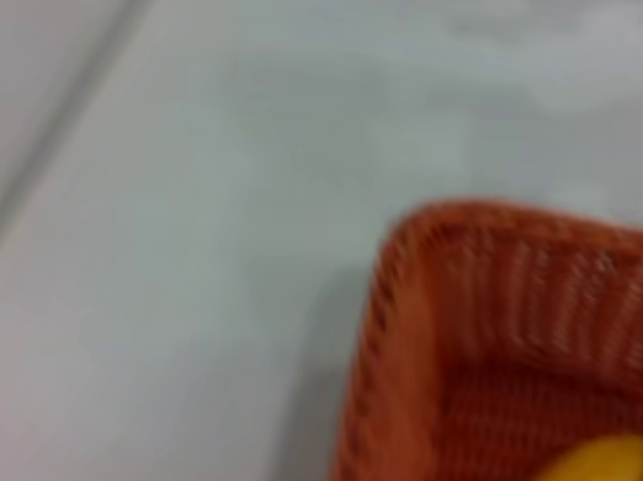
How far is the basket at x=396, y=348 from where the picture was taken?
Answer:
Approximately 12.2 in.
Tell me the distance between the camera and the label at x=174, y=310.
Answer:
The camera can't see the label from here.
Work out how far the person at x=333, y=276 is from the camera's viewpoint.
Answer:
The camera can't see the person from here.
